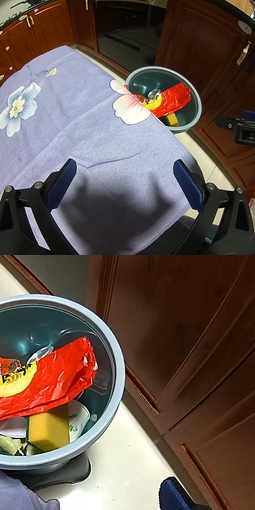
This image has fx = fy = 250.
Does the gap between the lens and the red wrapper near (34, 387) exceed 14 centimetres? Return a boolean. True
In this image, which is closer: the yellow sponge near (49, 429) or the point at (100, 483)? The yellow sponge near (49, 429).
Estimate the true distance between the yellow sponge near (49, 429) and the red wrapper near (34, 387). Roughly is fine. 6 centimetres.
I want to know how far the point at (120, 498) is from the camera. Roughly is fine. 61 centimetres.
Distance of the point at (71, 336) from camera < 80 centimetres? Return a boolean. True
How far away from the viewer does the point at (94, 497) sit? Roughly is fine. 60 centimetres.
